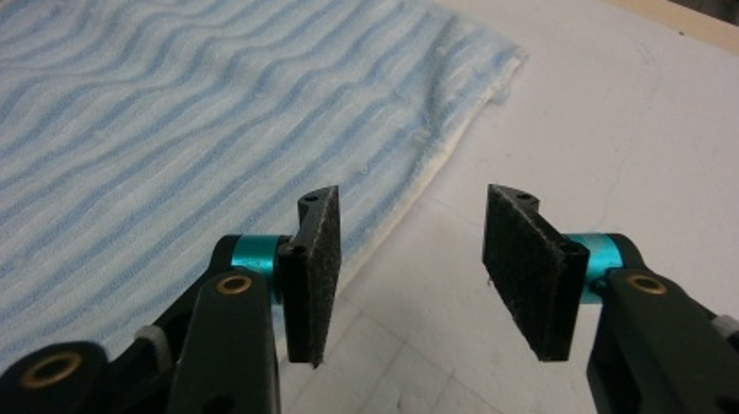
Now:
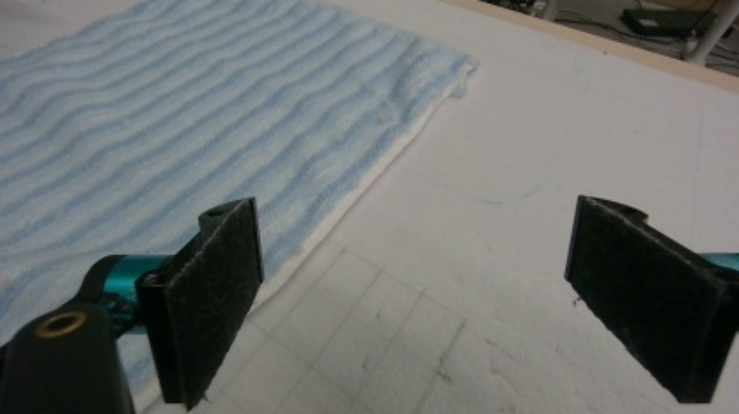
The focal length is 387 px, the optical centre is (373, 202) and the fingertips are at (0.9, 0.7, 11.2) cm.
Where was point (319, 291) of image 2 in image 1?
[332, 369]
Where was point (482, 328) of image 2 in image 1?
out of view
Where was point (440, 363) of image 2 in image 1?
out of view
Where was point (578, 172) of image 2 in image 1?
[642, 208]
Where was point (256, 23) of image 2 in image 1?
out of view
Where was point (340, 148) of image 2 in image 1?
[361, 177]
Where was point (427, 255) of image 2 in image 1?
[459, 324]
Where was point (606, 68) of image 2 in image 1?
[683, 56]
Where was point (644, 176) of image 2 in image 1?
[720, 215]
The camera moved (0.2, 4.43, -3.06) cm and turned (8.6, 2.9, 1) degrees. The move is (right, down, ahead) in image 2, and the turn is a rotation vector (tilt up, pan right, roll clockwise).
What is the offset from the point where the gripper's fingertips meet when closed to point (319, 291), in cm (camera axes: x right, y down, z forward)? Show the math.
Match in image 1: (332, 369)
Lens distortion: small
With the camera's turn undone = (332, 369) rotated by (-8.6, -2.9, -1) degrees = (312, 446)
Parallax in y = 446 - 291 = 155 px
Pixels from centre = 446 - 202 = 244 px
Depth = (focal length · move down - pixels from centre · move ahead) / parallax = (387 · 4.43 - 244 · (-3.06)) / 155 = (1714.41 - (-746.64)) / 155 = 2461.05 / 155 = 15.9 cm
Right of the camera = (x - centre x) · depth / focal length = (319 - 373) · 15.9 / 387 = -2.2 cm
Down from the camera = (y - centre y) · depth / focal length = (291 - 202) · 15.9 / 387 = 3.7 cm
From the fingertips = (right, down, depth) - fingertips = (-2.2, 3.7, 15.9) - (0.9, 0.7, 11.2) = (-3.1, 3.0, 4.7) cm
Between the fingers? no
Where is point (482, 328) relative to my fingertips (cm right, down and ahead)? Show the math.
Match in image 1: out of view, so can't triangulate
Depth ≈ 15.0 cm
Right of the camera = (x - centre x) · depth / focal length = (482 - 373) · 15.0 / 387 = 4.2 cm
Down from the camera = (y - centre y) · depth / focal length = (328 - 202) · 15.0 / 387 = 4.9 cm
From the fingertips = (right, down, depth) - fingertips = (4.2, 4.9, 15.0) - (0.9, 0.7, 11.2) = (3.3, 4.2, 3.8) cm
Between the fingers? no
